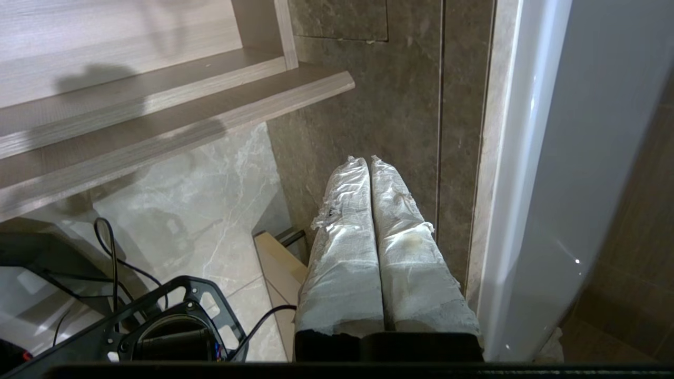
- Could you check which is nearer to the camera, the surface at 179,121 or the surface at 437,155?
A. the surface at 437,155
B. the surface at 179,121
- B
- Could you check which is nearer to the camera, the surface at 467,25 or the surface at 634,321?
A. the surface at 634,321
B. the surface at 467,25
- B
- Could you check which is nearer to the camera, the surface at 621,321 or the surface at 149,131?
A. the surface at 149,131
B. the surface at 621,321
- A
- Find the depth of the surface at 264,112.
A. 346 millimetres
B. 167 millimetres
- A
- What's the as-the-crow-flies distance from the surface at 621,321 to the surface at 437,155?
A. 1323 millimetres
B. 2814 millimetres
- A
